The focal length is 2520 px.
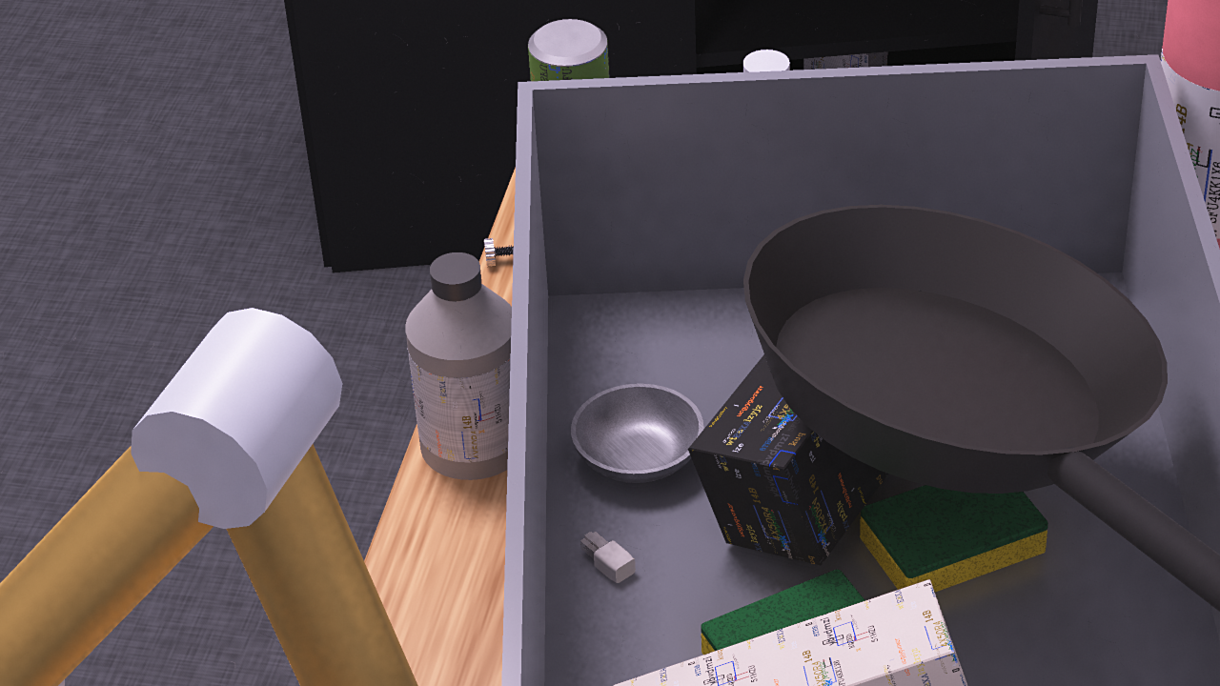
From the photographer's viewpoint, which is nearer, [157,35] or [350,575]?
[350,575]

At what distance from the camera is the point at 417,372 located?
1.512 metres

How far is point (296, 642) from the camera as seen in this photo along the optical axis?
3.775 ft

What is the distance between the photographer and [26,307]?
271.8 centimetres

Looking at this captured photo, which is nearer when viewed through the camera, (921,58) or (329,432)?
(329,432)

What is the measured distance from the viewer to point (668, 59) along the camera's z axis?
259.0 centimetres

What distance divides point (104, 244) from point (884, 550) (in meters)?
1.534

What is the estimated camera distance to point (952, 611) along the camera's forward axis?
1447mm

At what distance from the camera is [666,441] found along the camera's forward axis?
156.0 centimetres

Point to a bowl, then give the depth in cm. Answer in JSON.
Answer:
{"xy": [636, 432], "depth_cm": 156.8}

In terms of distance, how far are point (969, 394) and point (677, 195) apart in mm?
295

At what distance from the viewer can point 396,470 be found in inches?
98.36

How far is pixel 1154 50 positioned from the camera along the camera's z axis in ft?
9.821

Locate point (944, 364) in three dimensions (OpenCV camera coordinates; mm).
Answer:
(190, 12, 1432)

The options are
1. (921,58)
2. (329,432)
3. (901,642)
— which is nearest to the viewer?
(901,642)

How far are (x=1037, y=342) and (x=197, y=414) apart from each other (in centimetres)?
59.0

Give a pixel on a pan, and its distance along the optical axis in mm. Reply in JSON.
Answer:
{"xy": [965, 361], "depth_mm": 1438}

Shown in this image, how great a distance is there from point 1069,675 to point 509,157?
1.355 metres

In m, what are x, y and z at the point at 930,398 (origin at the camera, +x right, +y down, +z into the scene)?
(0.178, 0.031, 1.401)
